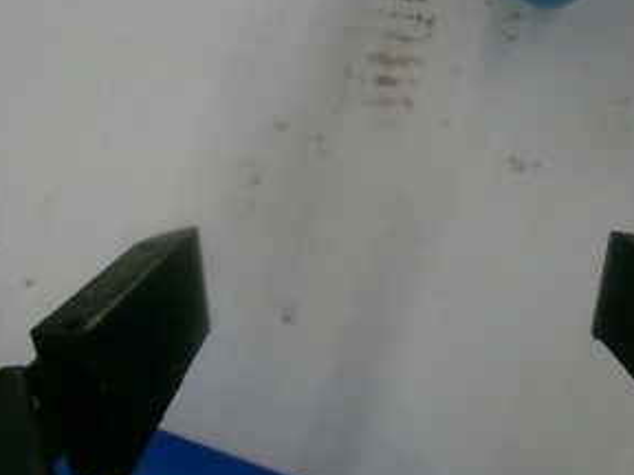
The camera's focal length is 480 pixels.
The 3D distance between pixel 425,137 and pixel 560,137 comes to 6.7cm.
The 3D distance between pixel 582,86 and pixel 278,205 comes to 16.6cm.
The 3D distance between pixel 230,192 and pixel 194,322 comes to 17.2cm.
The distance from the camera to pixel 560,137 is 23.1cm.
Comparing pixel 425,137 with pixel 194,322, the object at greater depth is pixel 425,137.
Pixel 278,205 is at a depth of 25.9cm.
